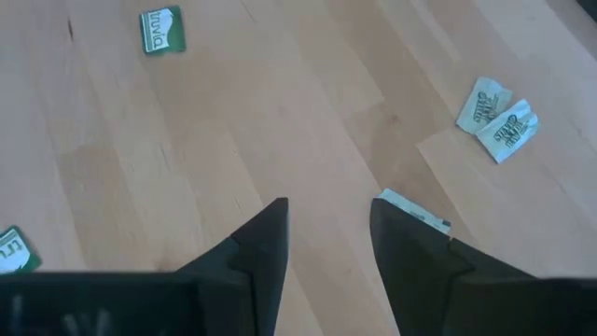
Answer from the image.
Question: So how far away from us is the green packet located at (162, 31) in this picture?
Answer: 29.2 cm.

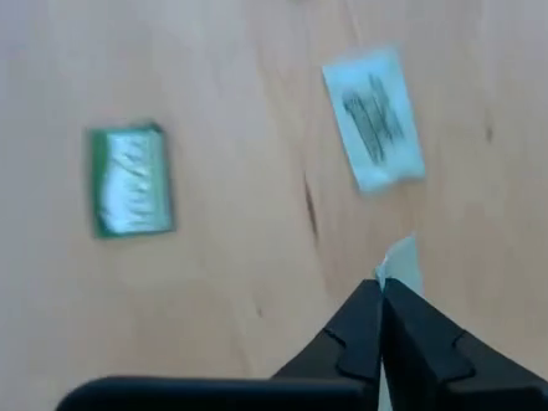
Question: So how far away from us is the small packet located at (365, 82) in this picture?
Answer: 19.0 cm.

